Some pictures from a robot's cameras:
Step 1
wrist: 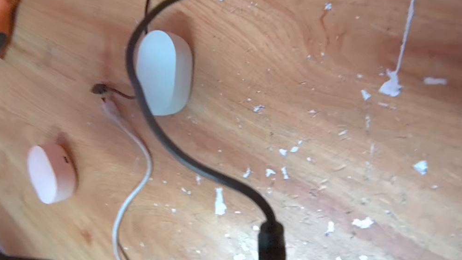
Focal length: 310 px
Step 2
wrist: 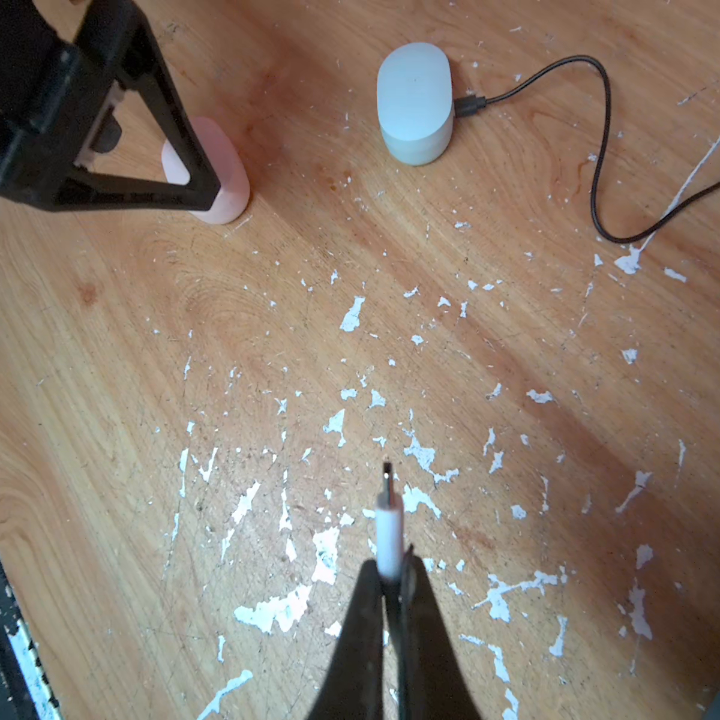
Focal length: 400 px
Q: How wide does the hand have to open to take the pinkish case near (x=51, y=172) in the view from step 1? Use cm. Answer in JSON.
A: {"estimate_cm": 4.8}
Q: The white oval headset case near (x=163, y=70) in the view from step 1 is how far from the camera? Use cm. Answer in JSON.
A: {"estimate_cm": 23.0}
